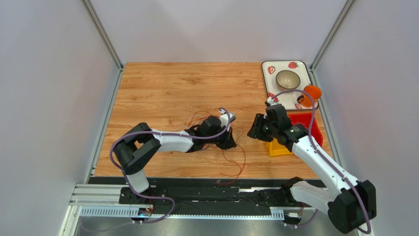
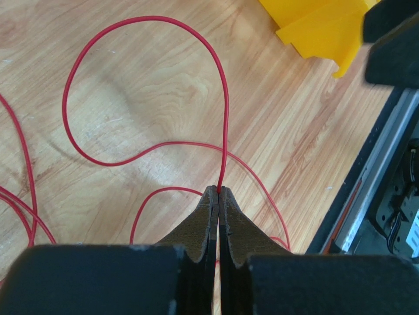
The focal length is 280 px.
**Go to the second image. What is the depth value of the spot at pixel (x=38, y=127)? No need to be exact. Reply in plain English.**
It's 154 mm away.

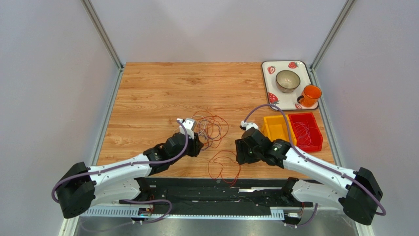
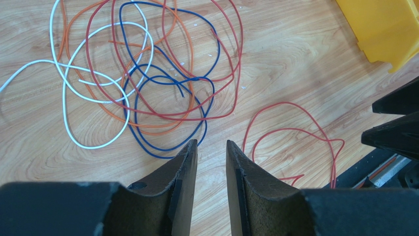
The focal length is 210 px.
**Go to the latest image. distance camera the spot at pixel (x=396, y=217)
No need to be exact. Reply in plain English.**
That's 30 mm.

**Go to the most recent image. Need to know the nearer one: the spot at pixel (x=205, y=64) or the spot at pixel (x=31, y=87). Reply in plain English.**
The spot at pixel (x=31, y=87) is closer to the camera.

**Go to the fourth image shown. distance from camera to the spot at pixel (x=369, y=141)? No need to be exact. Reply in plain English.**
Approximately 207 mm.

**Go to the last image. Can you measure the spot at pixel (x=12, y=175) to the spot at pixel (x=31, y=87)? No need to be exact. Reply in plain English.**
Just about 78 mm.

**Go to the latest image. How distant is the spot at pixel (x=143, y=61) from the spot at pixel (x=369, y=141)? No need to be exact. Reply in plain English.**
Approximately 243 mm.

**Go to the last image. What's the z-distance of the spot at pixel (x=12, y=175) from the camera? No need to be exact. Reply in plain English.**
Close to 179 mm.

